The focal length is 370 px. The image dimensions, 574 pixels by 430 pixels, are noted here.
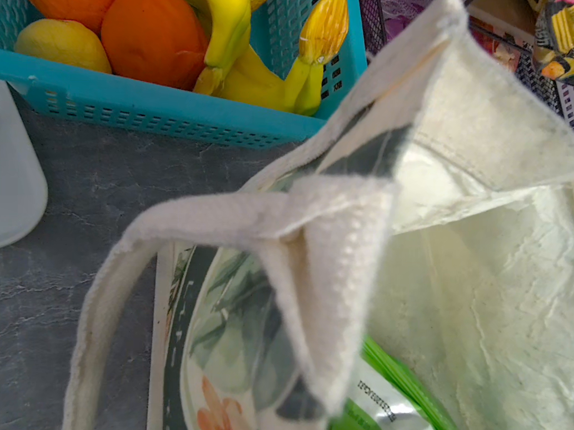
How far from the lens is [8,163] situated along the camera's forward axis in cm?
24.6

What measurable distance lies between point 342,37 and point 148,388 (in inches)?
10.62

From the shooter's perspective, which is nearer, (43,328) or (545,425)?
(545,425)

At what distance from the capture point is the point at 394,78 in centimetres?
8.2

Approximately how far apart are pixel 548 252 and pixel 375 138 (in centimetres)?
13.7

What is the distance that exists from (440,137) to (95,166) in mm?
258

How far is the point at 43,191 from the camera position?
0.25 m

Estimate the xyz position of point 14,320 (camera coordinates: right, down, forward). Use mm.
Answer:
(-176, 64, 231)

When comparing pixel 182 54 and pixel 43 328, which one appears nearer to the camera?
pixel 43 328

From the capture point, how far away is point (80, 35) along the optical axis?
0.24 m

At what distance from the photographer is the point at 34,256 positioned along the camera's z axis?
0.25 meters

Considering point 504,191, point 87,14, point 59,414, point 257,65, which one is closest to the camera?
point 504,191

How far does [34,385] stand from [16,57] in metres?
0.18

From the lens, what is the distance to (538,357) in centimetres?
17.7

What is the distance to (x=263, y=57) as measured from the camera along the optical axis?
0.38m

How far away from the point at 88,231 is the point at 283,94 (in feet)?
0.58

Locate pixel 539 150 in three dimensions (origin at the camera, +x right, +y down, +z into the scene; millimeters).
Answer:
(73, -17, 113)

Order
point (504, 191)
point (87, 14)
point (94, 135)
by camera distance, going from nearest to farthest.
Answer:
point (504, 191), point (87, 14), point (94, 135)

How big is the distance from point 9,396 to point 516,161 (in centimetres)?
28.9

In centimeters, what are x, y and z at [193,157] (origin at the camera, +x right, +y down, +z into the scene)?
(-8.1, -4.5, 32.3)

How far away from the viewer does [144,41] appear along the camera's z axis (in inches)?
10.10

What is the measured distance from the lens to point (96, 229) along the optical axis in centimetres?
27.0

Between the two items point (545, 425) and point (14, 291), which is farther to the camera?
point (14, 291)
